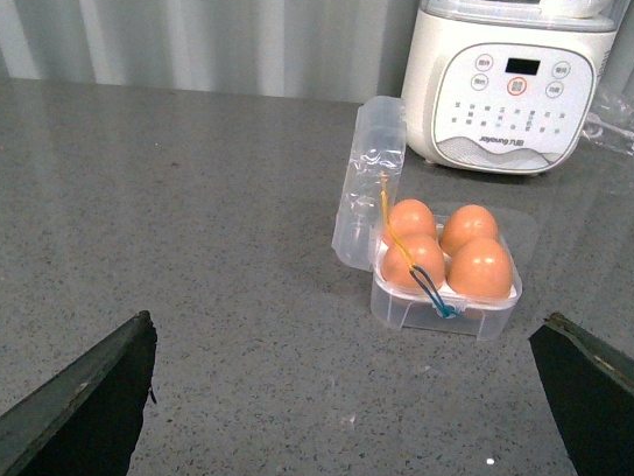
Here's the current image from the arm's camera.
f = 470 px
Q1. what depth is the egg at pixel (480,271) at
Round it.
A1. roughly 31 centimeters

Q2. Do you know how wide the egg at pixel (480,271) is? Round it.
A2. roughly 4 centimeters

